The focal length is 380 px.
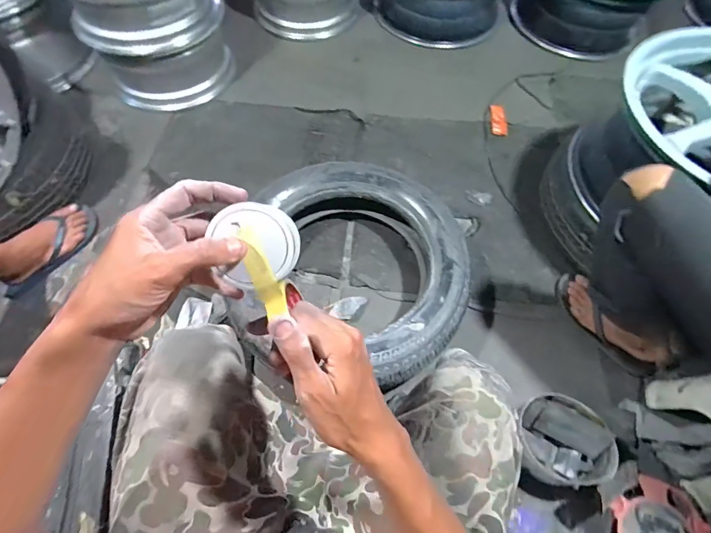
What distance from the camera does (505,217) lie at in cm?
104.2

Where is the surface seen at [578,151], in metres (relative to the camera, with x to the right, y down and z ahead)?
(0.554, -0.285, 0.949)

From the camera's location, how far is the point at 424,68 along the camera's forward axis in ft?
4.374

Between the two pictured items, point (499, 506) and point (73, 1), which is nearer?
point (499, 506)

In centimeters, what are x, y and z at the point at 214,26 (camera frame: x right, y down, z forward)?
(-43.9, -74.4, 118.5)

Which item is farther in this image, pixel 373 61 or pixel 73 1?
pixel 373 61

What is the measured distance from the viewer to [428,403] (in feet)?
1.412

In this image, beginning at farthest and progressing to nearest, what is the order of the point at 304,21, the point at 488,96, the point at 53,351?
the point at 304,21
the point at 488,96
the point at 53,351

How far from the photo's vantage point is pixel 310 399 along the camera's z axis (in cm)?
28.6

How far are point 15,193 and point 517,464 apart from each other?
1.159 meters

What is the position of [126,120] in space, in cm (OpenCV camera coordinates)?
(-75.7, -48.2, 126.1)

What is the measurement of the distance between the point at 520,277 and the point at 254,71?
3.721 ft

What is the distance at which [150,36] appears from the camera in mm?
1109

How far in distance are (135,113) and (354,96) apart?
28.94 inches

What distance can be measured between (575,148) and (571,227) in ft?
0.670

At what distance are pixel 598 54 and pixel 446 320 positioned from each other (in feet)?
4.381

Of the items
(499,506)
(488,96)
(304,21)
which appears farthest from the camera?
(304,21)

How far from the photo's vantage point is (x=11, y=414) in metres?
0.258

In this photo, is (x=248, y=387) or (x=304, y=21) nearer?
(x=248, y=387)

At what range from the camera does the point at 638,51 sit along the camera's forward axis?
799 millimetres

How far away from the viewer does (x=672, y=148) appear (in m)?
0.693

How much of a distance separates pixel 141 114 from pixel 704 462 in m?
1.729

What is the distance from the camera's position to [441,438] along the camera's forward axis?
407mm
